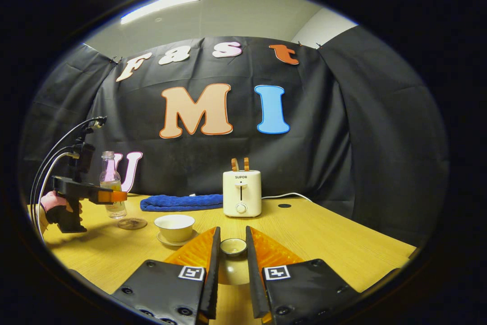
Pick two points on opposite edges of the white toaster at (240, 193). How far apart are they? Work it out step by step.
Physical size ≈ 12.6 cm
Edge pixels: (222, 193), (261, 193)
Apparent size = 261 − 222 = 39 px
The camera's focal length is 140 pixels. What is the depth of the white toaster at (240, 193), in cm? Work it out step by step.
Distance = focal length × physical size / apparent size = 140 × 12.6 / 39 = 45.2 cm
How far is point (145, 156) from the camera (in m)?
0.719
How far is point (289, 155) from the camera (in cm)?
66.1
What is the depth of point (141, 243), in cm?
23.1
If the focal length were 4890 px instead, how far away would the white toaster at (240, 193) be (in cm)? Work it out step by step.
Distance = focal length × physical size / apparent size = 4890 × 12.6 / 39 = 1579.8 cm
